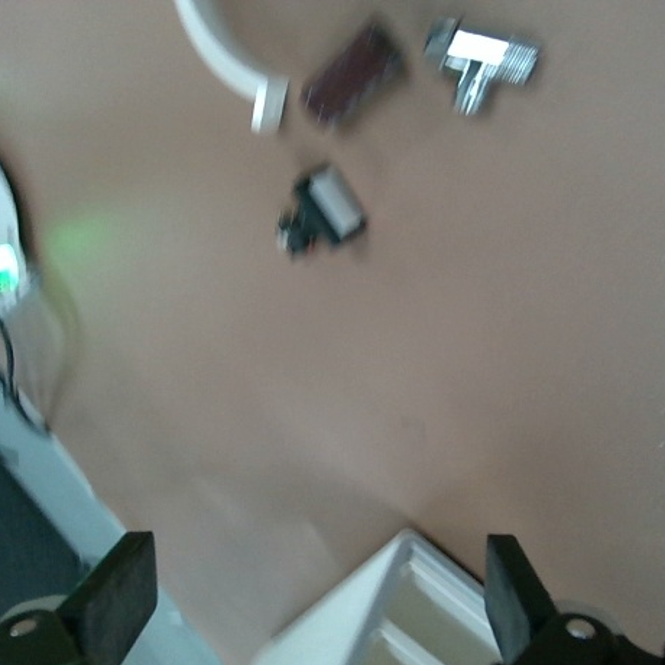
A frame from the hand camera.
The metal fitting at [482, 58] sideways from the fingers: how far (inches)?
3.0 in to the right, roughly.

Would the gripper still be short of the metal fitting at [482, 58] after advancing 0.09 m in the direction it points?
yes

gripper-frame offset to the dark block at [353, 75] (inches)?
It's 0.3 in to the right, 8.1 in up and 6.8 in forward in the gripper's frame.

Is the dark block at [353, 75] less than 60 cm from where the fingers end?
yes

